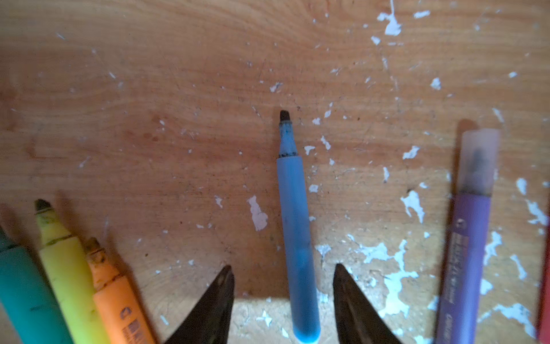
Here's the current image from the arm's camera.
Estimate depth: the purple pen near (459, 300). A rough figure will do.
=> About 11 cm.
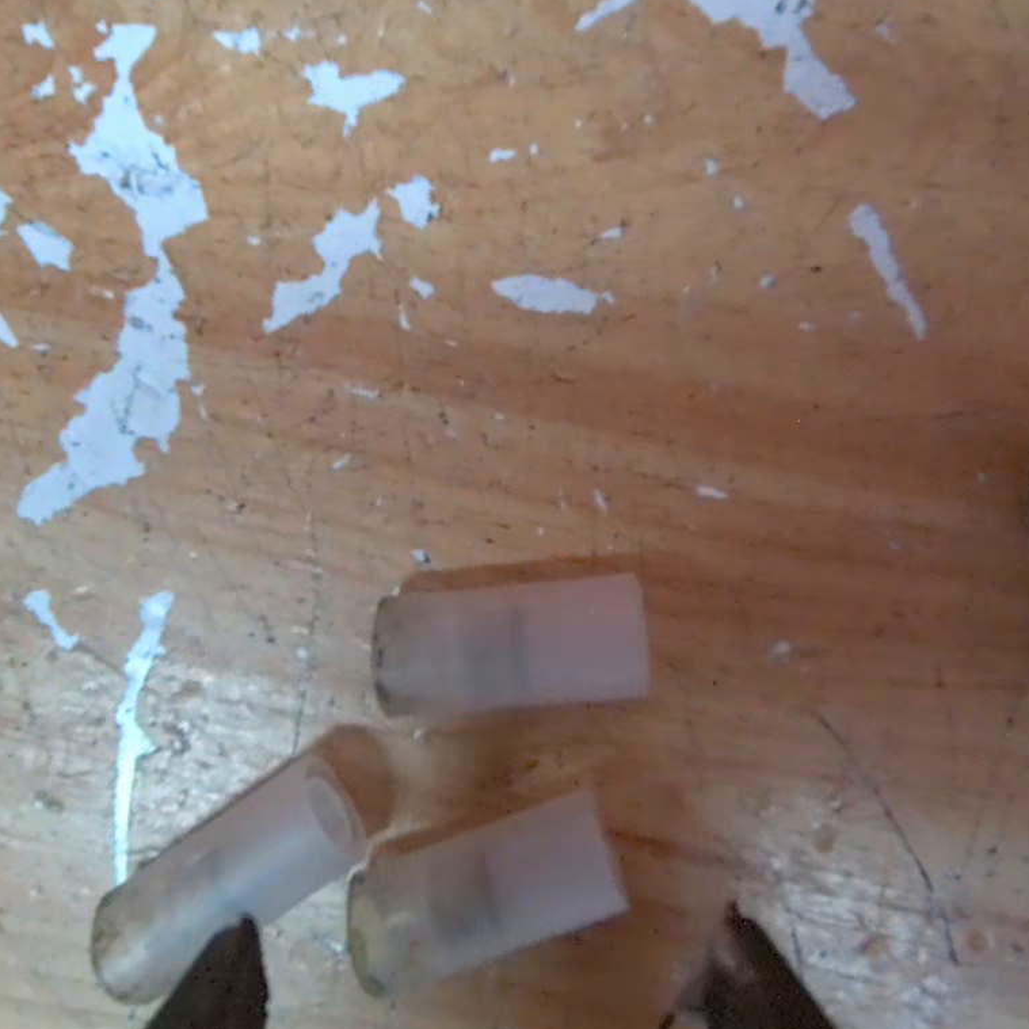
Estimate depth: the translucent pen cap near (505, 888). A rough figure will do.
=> About 12 cm.
